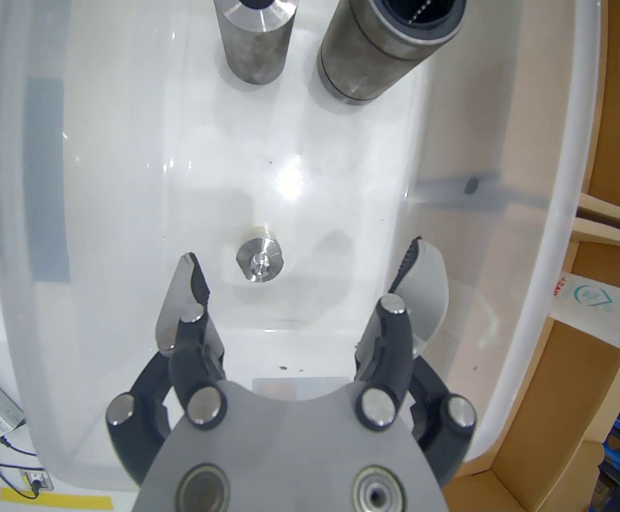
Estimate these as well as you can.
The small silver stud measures 0.9 inches across.
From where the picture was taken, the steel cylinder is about 4.1 inches away.
